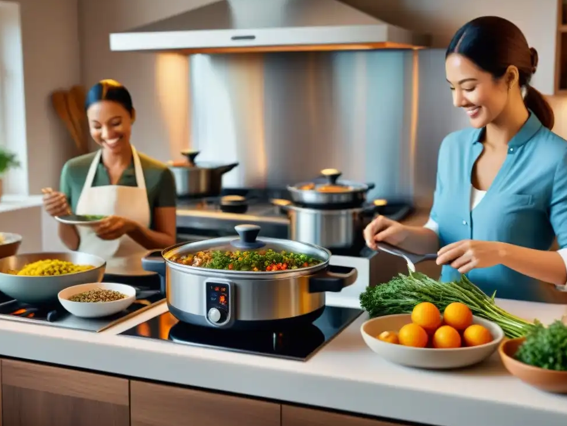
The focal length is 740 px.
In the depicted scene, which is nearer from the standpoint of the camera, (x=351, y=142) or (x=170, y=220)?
(x=170, y=220)

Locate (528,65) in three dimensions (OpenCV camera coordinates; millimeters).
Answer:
(666, -401, 2011)

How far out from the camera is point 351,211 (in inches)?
128

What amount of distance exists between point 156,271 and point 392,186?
230cm

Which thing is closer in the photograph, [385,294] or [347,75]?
[385,294]

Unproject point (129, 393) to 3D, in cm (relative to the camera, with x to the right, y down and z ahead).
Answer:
(-34, 40, 164)

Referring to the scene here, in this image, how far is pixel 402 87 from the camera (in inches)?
151

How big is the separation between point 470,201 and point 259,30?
1561 millimetres

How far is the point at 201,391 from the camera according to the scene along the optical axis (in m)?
1.57

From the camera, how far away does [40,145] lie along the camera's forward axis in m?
4.31

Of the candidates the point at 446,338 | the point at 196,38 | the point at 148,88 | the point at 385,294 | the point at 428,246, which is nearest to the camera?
the point at 446,338

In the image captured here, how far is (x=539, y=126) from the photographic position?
207 cm

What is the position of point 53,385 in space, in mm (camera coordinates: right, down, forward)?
(-536, 401, 1721)

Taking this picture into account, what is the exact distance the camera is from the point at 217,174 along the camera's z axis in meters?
4.02

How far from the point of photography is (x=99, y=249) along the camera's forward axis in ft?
8.64

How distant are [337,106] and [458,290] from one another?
7.97ft

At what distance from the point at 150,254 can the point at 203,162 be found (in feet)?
7.93

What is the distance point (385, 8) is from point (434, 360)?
272cm

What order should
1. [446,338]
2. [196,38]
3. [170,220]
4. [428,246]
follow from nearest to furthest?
[446,338]
[428,246]
[170,220]
[196,38]

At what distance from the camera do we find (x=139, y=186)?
2.59 meters

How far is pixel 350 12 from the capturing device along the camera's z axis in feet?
10.9

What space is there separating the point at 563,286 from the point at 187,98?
9.52 feet

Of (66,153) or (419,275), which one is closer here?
(419,275)
